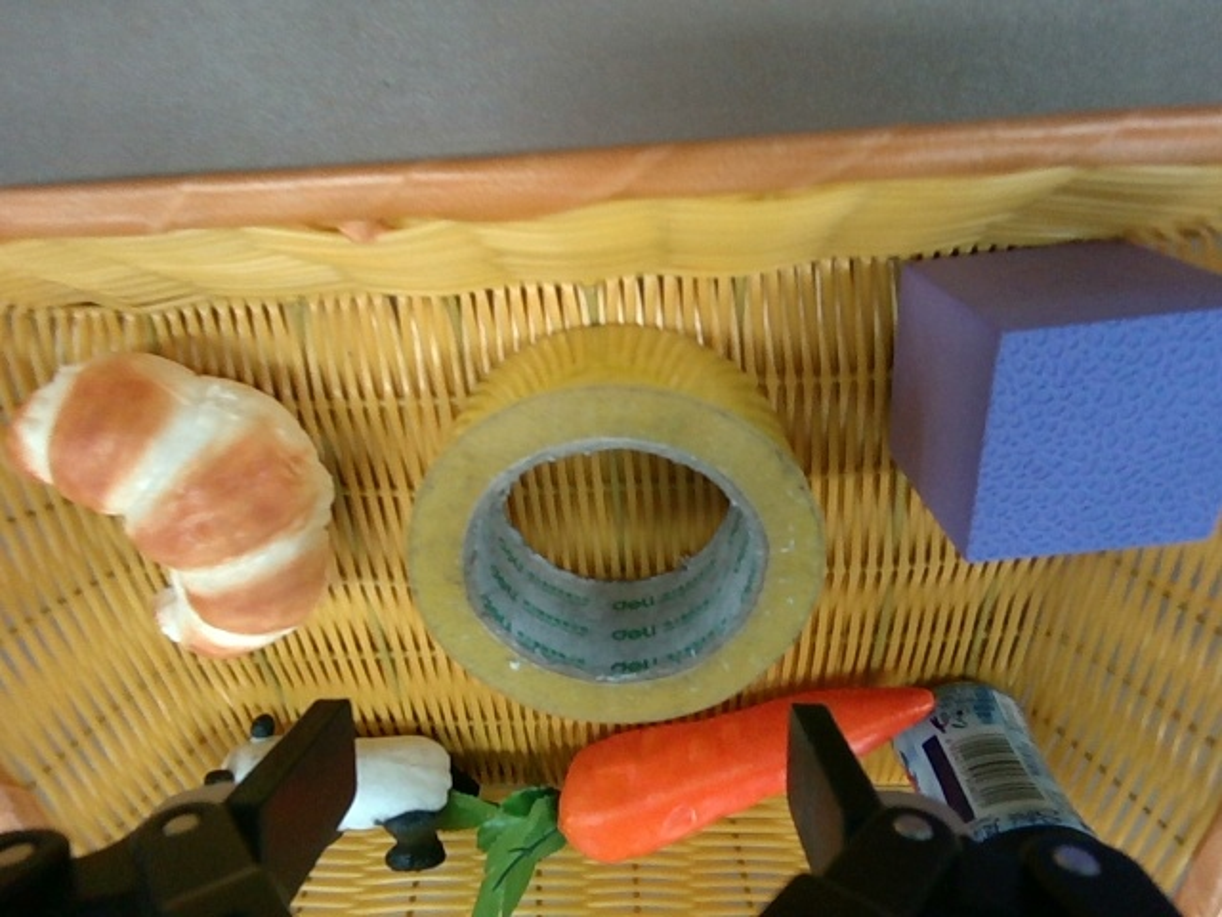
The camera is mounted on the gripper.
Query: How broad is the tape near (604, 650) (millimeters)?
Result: about 110 millimeters
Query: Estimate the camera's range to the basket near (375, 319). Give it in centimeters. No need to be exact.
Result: about 22 centimeters
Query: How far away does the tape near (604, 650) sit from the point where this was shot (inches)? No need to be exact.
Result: about 9 inches
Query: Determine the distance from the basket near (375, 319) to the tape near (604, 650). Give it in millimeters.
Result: about 122 millimeters
